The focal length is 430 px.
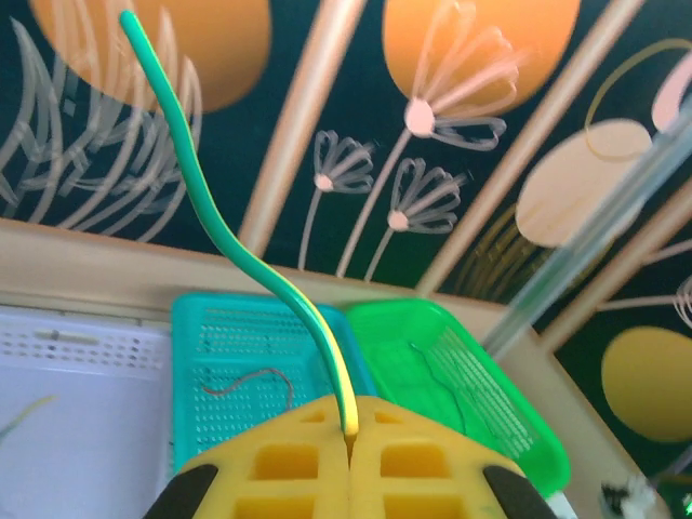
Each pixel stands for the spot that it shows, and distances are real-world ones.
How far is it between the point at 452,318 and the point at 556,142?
13.97 inches

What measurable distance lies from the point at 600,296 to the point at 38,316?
884 millimetres

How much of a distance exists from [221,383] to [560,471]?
51.4 cm

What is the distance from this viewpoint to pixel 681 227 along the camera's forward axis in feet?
2.26

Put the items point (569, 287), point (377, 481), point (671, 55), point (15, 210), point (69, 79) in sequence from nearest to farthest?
point (377, 481), point (69, 79), point (15, 210), point (671, 55), point (569, 287)

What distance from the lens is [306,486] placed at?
6.0cm

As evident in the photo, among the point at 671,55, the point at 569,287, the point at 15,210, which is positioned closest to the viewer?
the point at 15,210

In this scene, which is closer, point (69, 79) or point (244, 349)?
point (69, 79)

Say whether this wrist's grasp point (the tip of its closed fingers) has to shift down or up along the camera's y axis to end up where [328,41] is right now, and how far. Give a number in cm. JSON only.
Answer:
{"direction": "up", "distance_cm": 29.1}

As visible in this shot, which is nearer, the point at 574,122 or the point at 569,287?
the point at 574,122

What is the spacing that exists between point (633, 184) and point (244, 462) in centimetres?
88.0

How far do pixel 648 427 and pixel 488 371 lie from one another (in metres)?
0.26

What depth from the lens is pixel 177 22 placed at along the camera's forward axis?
1.465 ft

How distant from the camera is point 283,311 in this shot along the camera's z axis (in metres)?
0.64

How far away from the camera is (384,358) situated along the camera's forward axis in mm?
798

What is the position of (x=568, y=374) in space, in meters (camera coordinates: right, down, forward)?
(0.434, 0.218, 0.821)

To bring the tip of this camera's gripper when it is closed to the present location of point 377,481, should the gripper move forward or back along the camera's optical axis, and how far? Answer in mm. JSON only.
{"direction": "back", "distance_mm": 33}

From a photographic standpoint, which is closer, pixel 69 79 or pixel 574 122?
pixel 69 79

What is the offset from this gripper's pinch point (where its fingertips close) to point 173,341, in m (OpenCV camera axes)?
(-0.205, 0.060, 0.415)

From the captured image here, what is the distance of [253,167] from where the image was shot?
0.57m

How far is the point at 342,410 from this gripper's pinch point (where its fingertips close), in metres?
0.02

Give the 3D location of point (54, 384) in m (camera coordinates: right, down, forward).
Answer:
(-0.351, 0.148, 0.513)

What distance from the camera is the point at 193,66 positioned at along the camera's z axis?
47.8cm

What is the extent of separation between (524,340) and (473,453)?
943mm

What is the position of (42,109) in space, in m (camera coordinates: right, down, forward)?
(-0.334, -0.169, 0.469)

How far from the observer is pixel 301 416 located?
8.1cm

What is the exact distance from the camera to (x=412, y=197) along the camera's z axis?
0.67 m
